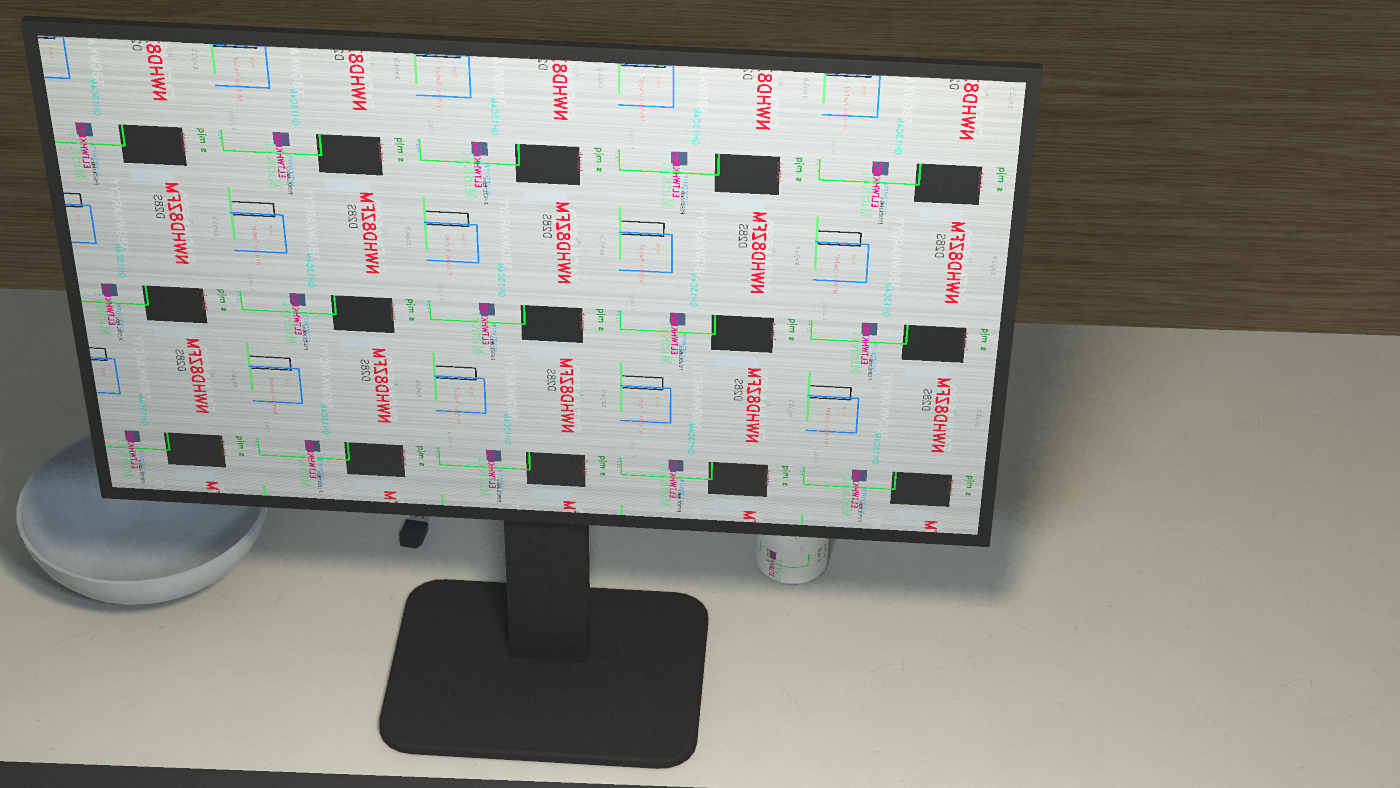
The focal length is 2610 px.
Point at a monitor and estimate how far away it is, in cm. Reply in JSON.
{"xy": [540, 319], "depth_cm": 164.6}
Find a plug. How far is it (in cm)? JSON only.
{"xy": [414, 531], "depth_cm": 195.4}
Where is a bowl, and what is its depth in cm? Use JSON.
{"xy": [126, 534], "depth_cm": 195.3}
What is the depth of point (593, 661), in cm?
184.6
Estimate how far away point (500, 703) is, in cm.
181.2
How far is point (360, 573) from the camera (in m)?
1.93
